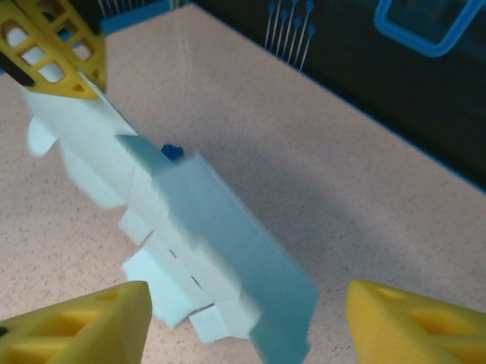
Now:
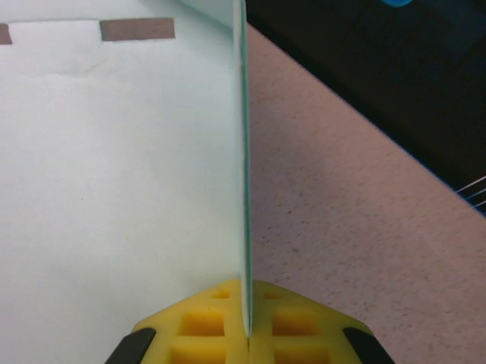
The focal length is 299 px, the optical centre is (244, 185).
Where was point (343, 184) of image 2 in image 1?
[393, 213]
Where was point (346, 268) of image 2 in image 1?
[393, 286]
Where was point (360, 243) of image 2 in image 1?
[408, 264]
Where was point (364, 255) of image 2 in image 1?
[412, 276]
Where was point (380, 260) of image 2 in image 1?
[428, 281]
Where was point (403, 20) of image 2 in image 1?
[443, 66]
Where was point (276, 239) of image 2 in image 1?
[329, 258]
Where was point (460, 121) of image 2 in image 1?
out of view
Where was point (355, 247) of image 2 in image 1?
[403, 268]
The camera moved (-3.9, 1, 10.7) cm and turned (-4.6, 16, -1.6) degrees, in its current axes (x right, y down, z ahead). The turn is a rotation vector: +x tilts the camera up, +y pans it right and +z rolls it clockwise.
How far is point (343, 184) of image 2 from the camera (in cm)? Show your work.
Match in image 1: (393, 213)
Lens distortion: small
With the camera's turn undone = (393, 213) rotated by (4.6, -16, 1.6) degrees = (299, 190)
Shift in x = 299 − 343 = -44 px
Pixels from centre = 299 − 244 = 55 px
Depth = (focal length × move right − pixels from centre × move ahead) ÷ shift = (299 × (-3.9) − 55 × 10.7) ÷ (-44) = (-1166.1 − 588.5) ÷ (-44) = -1754.6 ÷ (-44) = 39.9 cm
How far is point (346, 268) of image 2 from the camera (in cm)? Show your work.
Match in image 1: (393, 286)
Lens distortion: small
With the camera's turn undone = (393, 286) rotated by (4.6, -16, 1.6) degrees = (295, 255)
Shift in x = 295 − 346 = -51 px
Pixels from centre = 295 − 244 = 51 px
Depth = (focal length × move right − pixels from centre × move ahead) ÷ shift = (299 × (-3.9) − 51 × 10.7) ÷ (-51) = (-1166.1 − 545.7) ÷ (-51) = -1711.8 ÷ (-51) = 33.6 cm
